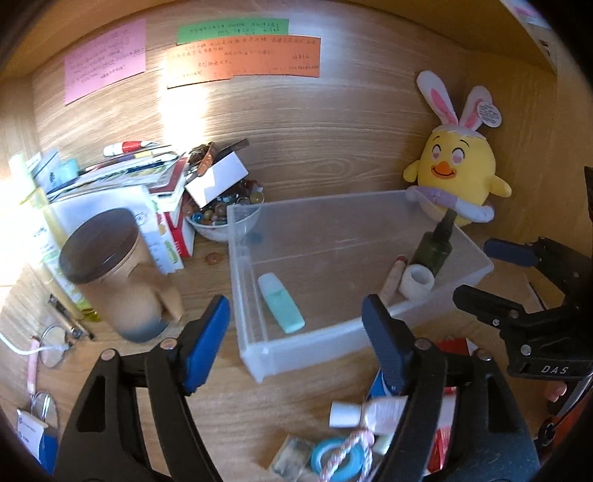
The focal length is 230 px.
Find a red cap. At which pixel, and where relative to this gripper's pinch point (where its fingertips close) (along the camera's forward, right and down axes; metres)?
[393, 276], offset (0.115, 0.112, 0.007)

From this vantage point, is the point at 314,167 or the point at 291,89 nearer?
the point at 291,89

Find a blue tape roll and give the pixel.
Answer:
(333, 455)

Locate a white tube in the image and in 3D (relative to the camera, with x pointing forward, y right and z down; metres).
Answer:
(370, 409), at (0.131, 0.056, 0.128)

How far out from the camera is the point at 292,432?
135 millimetres

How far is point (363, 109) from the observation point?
31.0 centimetres

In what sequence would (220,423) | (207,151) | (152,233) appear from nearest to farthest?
(220,423) → (152,233) → (207,151)

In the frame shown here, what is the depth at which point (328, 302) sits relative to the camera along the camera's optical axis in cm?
23.7

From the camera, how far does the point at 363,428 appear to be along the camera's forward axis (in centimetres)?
12.4

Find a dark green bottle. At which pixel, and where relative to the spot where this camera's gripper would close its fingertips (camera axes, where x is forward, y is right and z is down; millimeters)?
[435, 246], offset (98, 160, -28)

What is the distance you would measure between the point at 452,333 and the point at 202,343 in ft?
0.835

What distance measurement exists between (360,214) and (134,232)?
255mm

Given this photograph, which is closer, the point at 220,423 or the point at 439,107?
the point at 220,423

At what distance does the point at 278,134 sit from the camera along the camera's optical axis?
30.7cm

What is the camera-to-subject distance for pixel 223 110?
0.261m

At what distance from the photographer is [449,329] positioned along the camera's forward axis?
0.204 m

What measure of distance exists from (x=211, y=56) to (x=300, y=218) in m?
0.246

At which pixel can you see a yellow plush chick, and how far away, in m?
(456, 178), 0.282 m

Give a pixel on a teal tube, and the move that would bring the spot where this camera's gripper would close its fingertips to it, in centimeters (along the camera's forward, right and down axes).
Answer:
[281,302], offset (8.9, -1.5, 2.6)

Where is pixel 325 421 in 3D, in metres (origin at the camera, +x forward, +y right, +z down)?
(0.143, 0.023, 0.149)

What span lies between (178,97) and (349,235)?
30.1 centimetres

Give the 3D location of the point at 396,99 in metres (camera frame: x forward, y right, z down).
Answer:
(0.306, 0.168, -0.237)

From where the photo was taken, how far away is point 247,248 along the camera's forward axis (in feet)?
0.902
